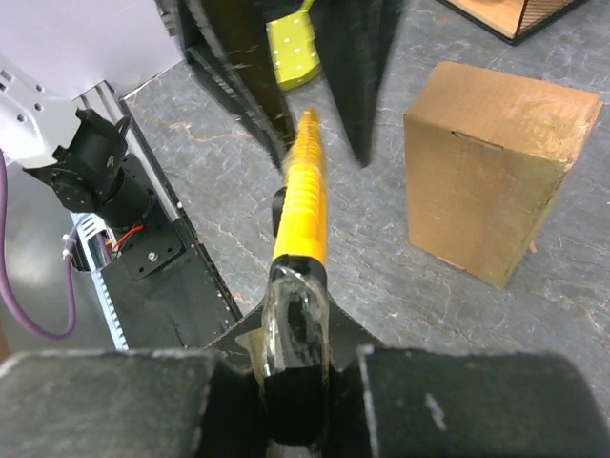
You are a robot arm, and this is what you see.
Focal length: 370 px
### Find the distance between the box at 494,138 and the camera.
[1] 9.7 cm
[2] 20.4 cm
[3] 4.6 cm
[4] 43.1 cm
[2]

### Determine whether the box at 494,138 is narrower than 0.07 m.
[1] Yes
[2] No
[2]

